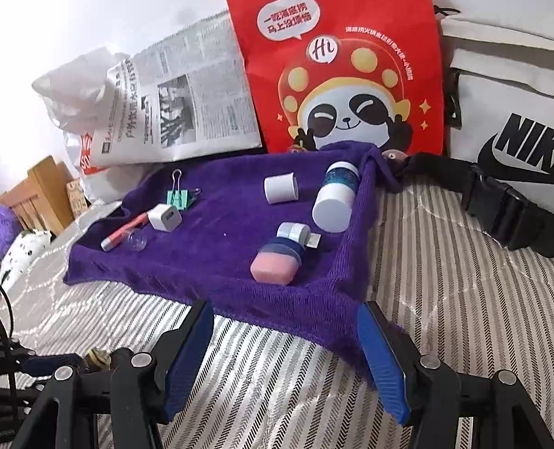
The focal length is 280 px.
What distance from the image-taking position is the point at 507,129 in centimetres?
18.2

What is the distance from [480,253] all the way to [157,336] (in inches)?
10.45

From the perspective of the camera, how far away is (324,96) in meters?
0.289

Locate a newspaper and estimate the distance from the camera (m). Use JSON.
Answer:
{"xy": [184, 106], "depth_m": 0.368}

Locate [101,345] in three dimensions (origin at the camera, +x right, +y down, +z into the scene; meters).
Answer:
(-0.157, 0.106, 0.197)

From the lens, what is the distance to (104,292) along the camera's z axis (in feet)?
0.846

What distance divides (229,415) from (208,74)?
1.233 ft

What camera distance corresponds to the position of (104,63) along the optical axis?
1.327ft

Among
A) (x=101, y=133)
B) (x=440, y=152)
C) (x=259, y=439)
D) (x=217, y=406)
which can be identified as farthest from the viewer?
(x=101, y=133)

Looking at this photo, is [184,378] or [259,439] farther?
[259,439]

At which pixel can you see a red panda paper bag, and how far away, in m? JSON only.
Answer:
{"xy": [340, 60], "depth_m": 0.259}

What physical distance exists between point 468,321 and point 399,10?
0.939 ft

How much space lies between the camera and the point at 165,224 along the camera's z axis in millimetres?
309

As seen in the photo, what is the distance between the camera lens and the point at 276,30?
26.7cm

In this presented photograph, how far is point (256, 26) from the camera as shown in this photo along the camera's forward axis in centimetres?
27.0

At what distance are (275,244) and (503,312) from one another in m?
0.176

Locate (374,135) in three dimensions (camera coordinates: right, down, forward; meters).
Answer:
(0.109, -0.101, 0.293)

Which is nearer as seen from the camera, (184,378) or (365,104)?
(184,378)

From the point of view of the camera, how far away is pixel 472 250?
0.186m
